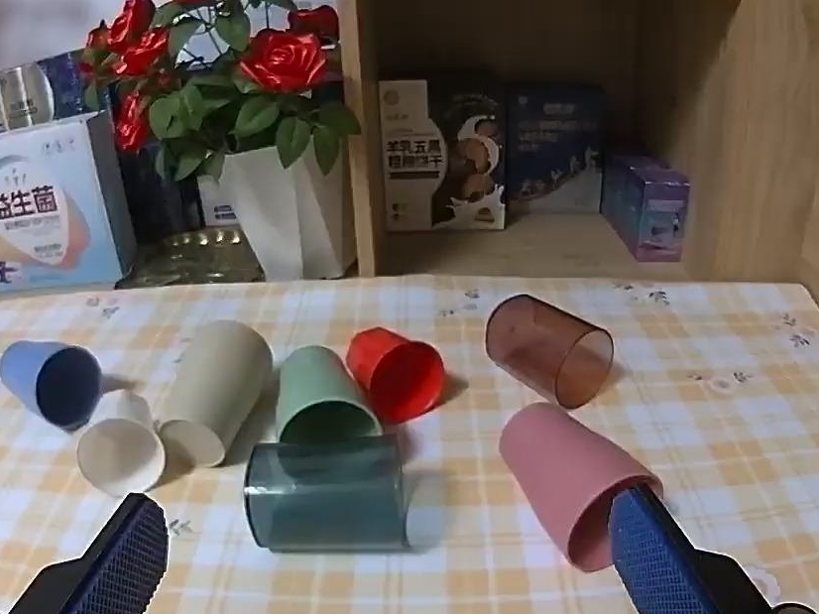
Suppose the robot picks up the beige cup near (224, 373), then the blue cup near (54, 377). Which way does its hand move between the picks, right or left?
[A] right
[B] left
B

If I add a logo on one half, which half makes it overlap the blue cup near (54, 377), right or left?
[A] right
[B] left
B

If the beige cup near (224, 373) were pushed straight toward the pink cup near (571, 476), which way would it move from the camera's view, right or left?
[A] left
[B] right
B

